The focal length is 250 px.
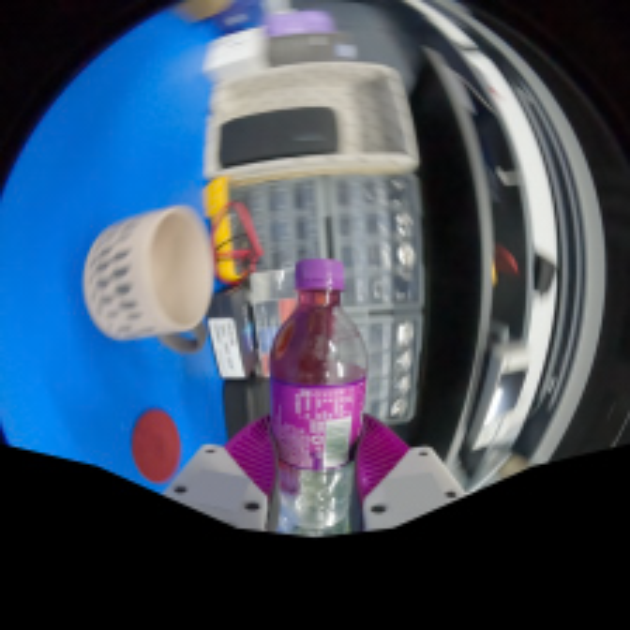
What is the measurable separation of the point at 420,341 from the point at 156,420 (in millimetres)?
484

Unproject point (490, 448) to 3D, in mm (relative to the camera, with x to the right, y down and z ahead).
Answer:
(530, 407, 508)

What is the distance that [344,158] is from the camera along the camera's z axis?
32.3cm

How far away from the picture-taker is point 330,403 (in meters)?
0.105

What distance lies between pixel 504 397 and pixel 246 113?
0.746 m

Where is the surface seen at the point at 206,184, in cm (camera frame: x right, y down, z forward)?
(-18.0, -21.4, 33.6)

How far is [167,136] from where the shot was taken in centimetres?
20.4

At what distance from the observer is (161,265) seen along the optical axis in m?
0.190

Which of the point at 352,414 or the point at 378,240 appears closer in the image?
the point at 352,414

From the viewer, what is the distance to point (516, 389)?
0.314 metres

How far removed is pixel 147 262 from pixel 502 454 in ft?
3.965

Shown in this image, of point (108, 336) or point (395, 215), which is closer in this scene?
point (108, 336)

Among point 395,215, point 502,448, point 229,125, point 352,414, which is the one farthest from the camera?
point 502,448

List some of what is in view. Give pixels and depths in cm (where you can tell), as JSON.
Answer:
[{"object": "clear lidded plastic bin", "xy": [333, 198]}, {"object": "clear plastic water bottle", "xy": [316, 381]}, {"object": "white cup", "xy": [147, 274], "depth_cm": 11.6}]

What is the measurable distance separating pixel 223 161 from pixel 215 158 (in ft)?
0.059

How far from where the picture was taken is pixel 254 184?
415mm

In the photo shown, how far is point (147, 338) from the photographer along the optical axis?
8.34 inches

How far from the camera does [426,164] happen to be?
0.468m
